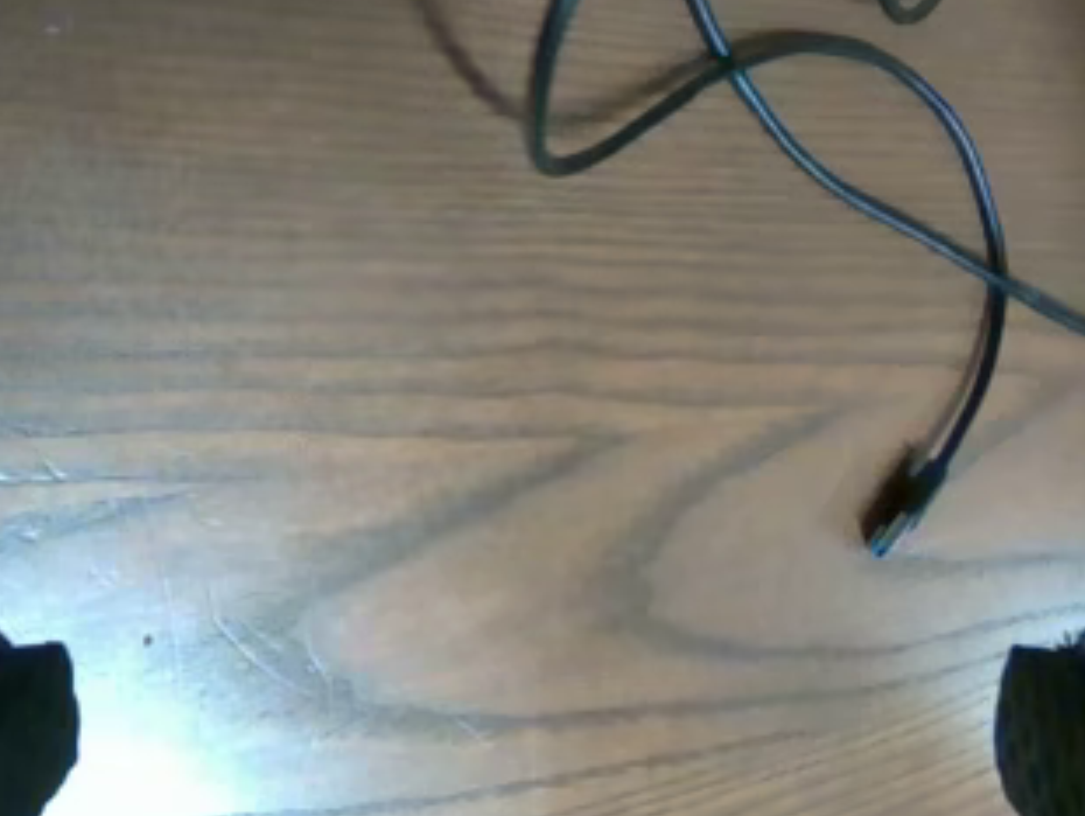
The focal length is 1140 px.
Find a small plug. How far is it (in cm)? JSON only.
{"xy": [911, 485], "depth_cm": 36.2}
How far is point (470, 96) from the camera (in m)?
0.282
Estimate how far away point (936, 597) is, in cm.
36.9
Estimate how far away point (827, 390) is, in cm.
34.3
